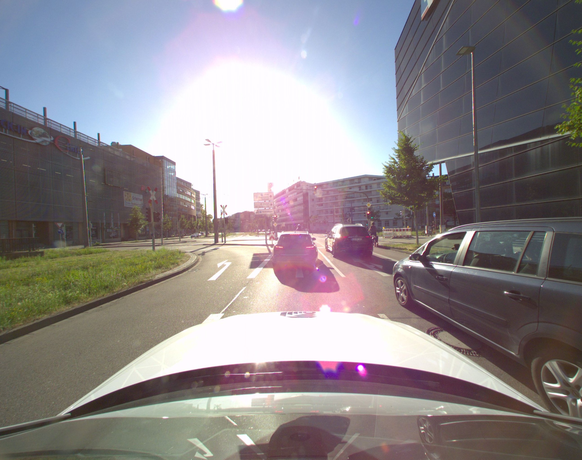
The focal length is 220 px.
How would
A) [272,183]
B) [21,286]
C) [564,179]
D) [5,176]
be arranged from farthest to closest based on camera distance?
[5,176] → [272,183] → [564,179] → [21,286]

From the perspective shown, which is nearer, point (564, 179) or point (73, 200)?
point (564, 179)

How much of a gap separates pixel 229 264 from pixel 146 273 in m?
3.19

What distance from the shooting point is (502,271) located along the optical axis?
2.25 meters

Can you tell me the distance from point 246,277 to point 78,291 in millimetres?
4084

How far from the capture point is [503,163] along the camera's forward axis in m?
12.4

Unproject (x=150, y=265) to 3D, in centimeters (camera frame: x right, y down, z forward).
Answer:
(-603, 151, 906)

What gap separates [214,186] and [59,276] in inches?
806

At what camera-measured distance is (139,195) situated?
6302 centimetres

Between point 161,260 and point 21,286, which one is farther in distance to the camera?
point 161,260

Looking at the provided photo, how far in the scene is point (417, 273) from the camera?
11.9ft

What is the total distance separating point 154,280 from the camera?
6.96 m

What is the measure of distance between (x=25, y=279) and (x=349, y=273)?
1118cm

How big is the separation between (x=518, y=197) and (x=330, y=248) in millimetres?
10322

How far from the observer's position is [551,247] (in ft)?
6.12

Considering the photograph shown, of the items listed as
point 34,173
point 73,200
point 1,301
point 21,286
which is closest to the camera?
point 1,301

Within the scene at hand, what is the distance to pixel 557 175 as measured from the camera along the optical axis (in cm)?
993

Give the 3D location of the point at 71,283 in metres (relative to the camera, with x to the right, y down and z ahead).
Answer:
(-6.70, 1.61, 6.53)

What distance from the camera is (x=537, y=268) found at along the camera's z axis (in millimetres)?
1914

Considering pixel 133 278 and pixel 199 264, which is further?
pixel 199 264

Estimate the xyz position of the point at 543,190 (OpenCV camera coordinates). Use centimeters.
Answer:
(1203, -184, 1054)

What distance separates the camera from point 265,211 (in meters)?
21.5

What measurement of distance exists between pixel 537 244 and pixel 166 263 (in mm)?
11271
